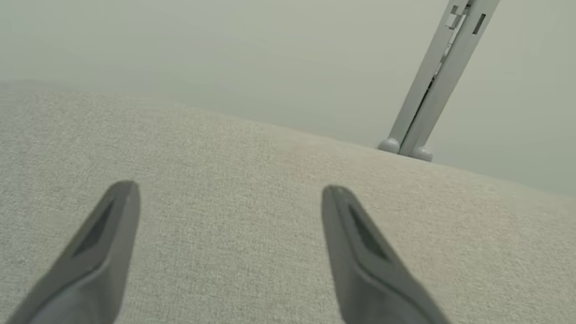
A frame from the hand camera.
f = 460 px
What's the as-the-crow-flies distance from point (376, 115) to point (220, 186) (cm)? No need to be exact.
Close to 58 cm.
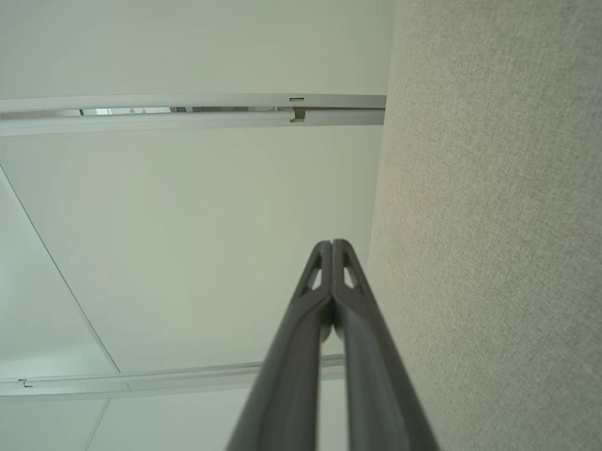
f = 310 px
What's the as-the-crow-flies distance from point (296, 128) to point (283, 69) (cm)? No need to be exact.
Close to 14 cm.
